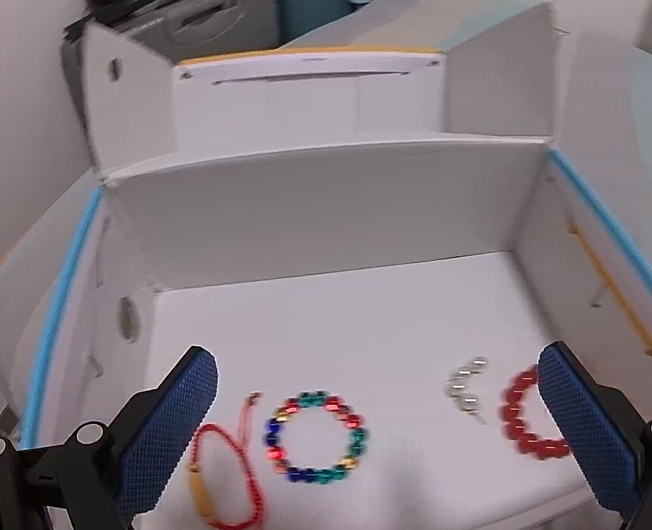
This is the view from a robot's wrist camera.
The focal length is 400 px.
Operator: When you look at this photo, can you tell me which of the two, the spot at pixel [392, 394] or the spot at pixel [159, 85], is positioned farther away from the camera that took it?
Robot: In terms of distance to the camera, between the spot at pixel [392, 394] and the spot at pixel [159, 85] the larger belongs to the spot at pixel [159, 85].
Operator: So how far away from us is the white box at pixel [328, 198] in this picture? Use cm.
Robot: The white box at pixel [328, 198] appears at a camera distance of 28.0 cm.
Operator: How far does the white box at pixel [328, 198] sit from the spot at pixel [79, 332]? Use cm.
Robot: The direct distance between the spot at pixel [79, 332] and the white box at pixel [328, 198] works out to 18.7 cm.
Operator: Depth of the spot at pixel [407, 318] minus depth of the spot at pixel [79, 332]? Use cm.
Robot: How much farther the spot at pixel [407, 318] is than the spot at pixel [79, 332] from the camera: 11.2 cm.
